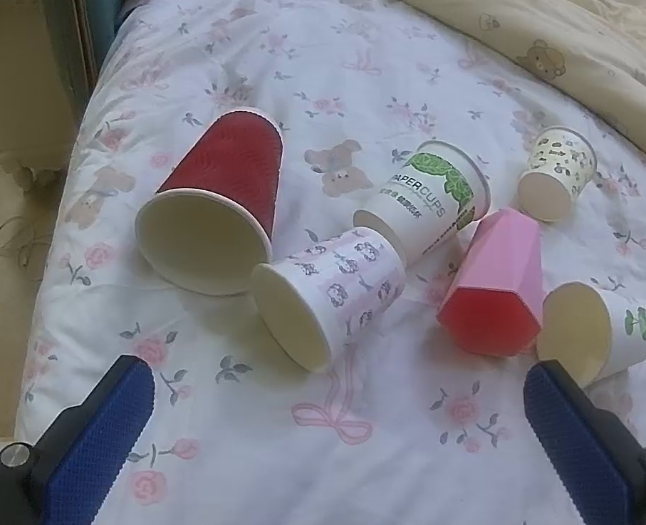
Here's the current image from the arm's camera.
Taking depth into account, pixel (35, 58) and pixel (569, 179) are 81 centimeters apart.
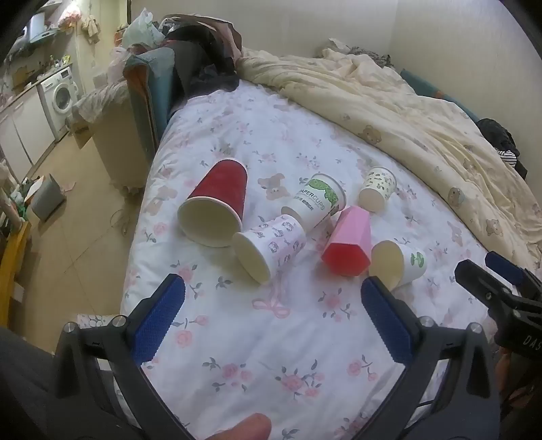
Taking depth into account, pixel (314, 159) and pixel (341, 314) are 33 centimeters apart.
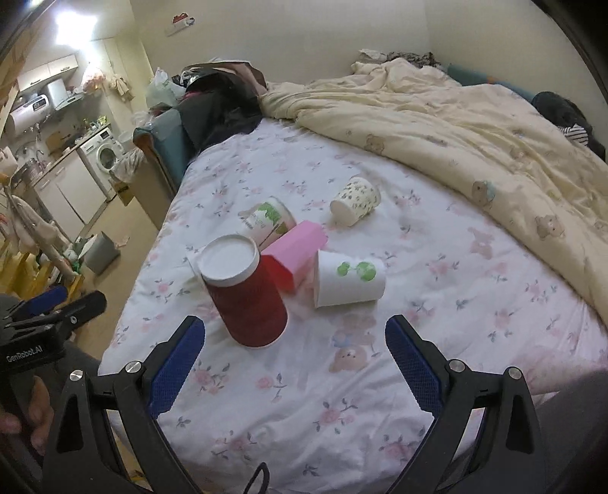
Taking depth into account, pixel (97, 211) and pixel (410, 70) are 306 centimeters apart.
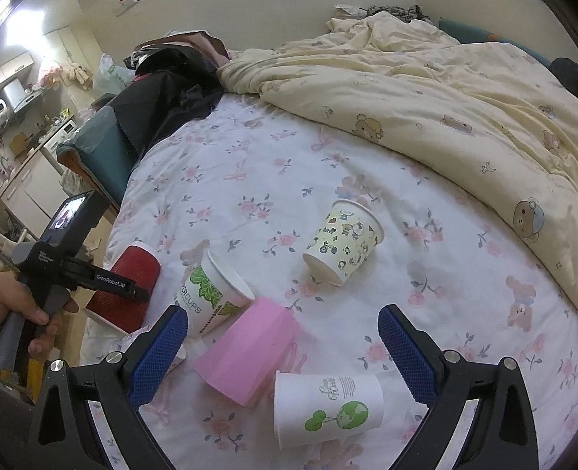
Taking depth into account, pixel (467, 283) and pixel (409, 249) are 8 centimeters apart.
